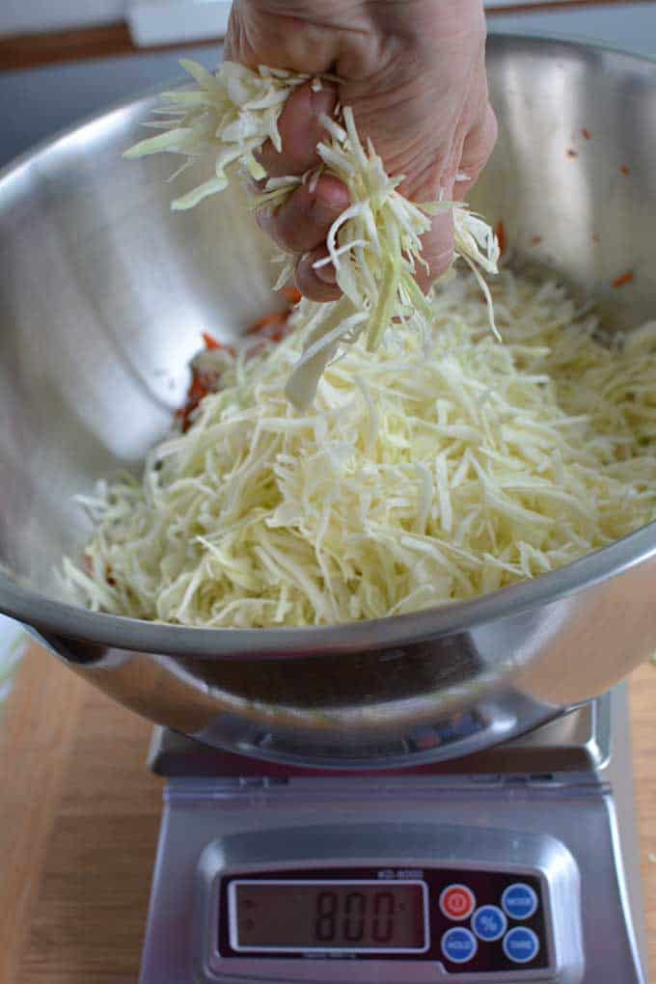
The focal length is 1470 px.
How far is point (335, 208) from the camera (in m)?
0.444
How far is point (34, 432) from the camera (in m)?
0.590
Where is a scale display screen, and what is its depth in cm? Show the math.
Position in the image: (329, 915)
Edge pixels: (231, 915), (426, 917)
Size in pixels = √((426 − 231)² + (917 − 915)²) = 195 px
True size ≈ 6.7 cm
Depth = focal length × true size / size in pixels = 1470 × 6.7 / 195 = 50.5 cm
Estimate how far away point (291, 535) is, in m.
0.538
